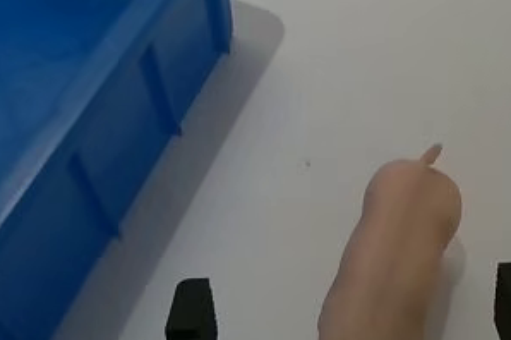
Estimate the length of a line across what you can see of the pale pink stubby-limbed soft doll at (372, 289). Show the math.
Real span ≈ 2.8 cm
Endpoints: (336, 276), (430, 310)
Span in pixels = √((430 - 336)² + (310 - 276)²) = 100 px
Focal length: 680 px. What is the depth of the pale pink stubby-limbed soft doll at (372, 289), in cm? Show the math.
Distance = focal length · real span / span in pixels = 680 · 2.8 / 100 = 19.0 cm
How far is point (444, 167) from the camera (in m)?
0.259
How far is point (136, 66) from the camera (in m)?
0.213
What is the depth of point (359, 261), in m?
0.186
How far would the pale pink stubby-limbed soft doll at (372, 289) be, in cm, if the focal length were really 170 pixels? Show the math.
Distance = focal length · real span / span in pixels = 170 · 2.8 / 100 = 4.8 cm
